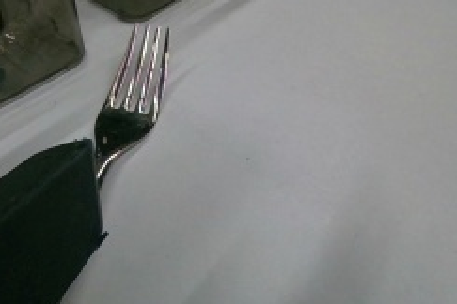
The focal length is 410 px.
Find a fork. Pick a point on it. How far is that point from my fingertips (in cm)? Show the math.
Where the fingertips would meet: pixel (296, 154), depth ≈ 11.4 cm
Fork: pixel (126, 119), depth ≈ 17.3 cm
Forward = object depth - fingertip depth = 17.3 - 11.4 = 5.9 cm
Right of the fingertips ≈ -6.7 cm
Down from the fingertips ≈ -1.1 cm
Straight-line distance = √(forward² + right² + down²) = √(5.9² + (-6.7)² + (-1.1)²) = 9.0 cm
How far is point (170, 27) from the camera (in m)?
0.225
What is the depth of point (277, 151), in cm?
17.8
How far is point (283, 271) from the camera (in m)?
0.143
